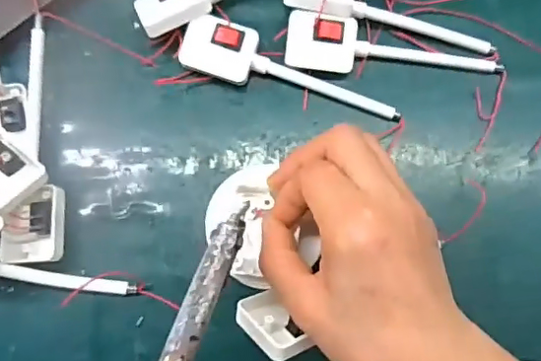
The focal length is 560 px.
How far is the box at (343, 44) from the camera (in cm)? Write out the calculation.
Edges: (286, 37), (503, 71)
Physical span ≈ 15.4 cm
Span in pixels = √((503 − 286)² + (71 − 37)²) = 220 px
Distance = focal length × physical span / span in pixels = 560 × 15.4 / 220 = 39.2 cm
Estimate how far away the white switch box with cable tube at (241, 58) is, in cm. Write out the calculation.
Edges: (180, 41), (399, 113)
Physical span ≈ 15.9 cm
Span in pixels = √((399 − 180)² + (113 − 41)²) = 231 px
Distance = focal length × physical span / span in pixels = 560 × 15.9 / 231 = 38.5 cm
